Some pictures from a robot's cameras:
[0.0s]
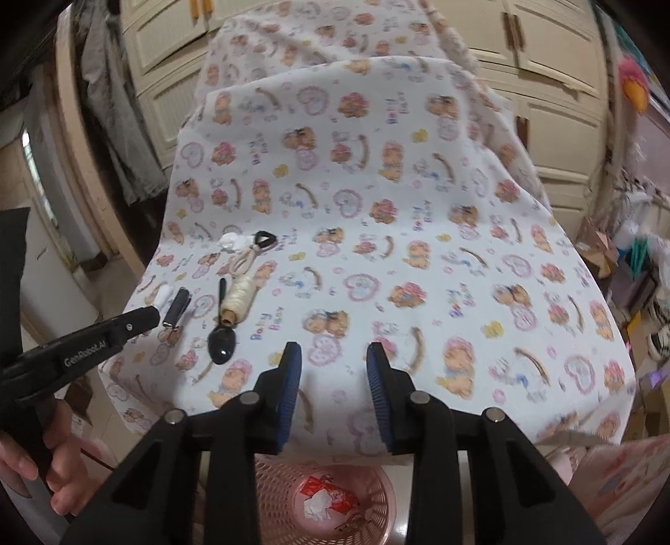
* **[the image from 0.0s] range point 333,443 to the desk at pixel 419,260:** 18cm
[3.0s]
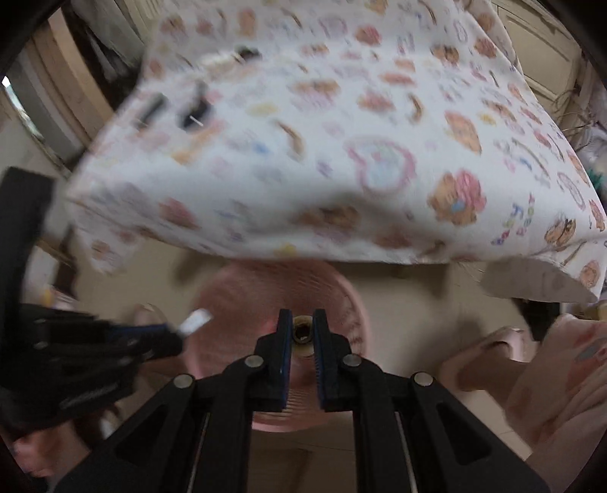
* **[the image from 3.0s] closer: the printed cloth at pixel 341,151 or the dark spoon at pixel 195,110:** the printed cloth
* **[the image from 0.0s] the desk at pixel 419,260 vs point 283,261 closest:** the desk at pixel 419,260
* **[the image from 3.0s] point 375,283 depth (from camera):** 50cm
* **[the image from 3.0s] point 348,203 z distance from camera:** 11cm
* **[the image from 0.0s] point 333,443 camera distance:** 14cm
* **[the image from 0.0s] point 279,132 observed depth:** 25cm
